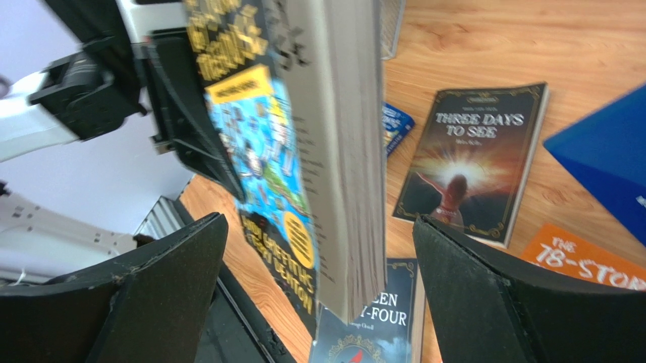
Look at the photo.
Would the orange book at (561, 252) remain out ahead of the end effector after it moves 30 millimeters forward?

Yes.

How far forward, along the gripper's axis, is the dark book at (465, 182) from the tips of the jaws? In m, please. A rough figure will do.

0.18 meters.

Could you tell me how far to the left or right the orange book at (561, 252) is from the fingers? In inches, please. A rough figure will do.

Right: 9 inches.

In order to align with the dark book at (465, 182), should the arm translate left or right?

Right.

